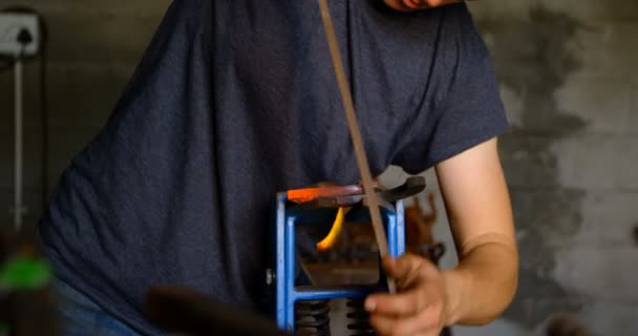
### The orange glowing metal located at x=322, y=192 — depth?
1.85 m

